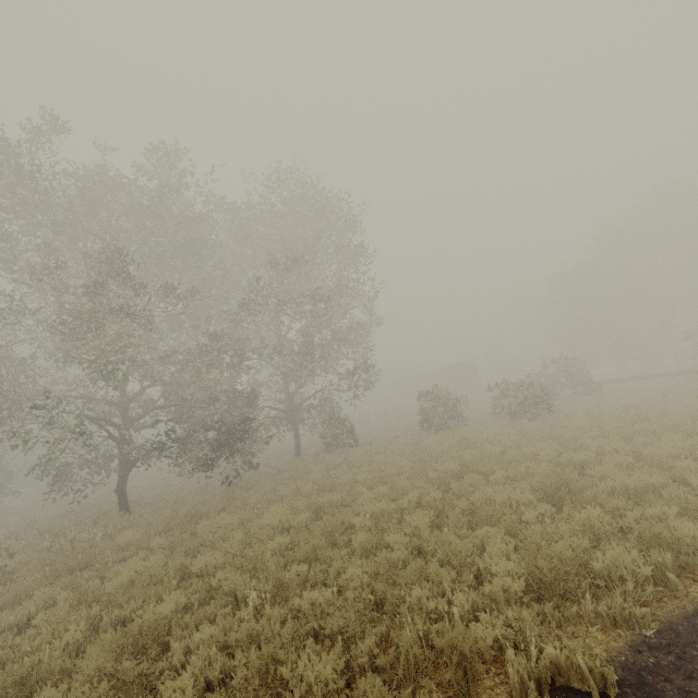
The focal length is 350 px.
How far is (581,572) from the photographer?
15.4 feet

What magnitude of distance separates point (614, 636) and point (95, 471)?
70.2ft

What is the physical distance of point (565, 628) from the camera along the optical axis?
4336mm

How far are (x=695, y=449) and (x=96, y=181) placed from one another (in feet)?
74.2

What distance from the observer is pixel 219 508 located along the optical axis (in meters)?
12.7

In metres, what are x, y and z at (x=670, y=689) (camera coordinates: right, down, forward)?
(3.08, 3.27, 3.35)

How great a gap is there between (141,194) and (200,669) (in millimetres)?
16442

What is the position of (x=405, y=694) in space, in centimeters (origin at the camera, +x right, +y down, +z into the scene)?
(55, 341, 345)

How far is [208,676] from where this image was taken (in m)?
4.41

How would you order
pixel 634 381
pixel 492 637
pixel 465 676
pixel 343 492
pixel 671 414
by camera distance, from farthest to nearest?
pixel 634 381, pixel 671 414, pixel 343 492, pixel 492 637, pixel 465 676

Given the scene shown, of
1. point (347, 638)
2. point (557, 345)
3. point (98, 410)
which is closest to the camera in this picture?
point (347, 638)

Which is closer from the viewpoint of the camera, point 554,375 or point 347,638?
point 347,638

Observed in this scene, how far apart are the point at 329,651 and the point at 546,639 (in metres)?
2.57

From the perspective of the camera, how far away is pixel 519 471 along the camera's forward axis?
381 inches

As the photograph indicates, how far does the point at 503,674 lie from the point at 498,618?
59 cm

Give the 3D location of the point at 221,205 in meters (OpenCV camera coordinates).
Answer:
(-6.95, -7.84, 19.08)

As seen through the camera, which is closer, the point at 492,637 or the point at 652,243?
the point at 492,637

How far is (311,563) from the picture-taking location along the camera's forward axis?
6.96m

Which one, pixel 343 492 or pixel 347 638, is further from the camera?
pixel 343 492

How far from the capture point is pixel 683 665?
3.56m

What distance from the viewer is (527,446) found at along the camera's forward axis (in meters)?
12.2
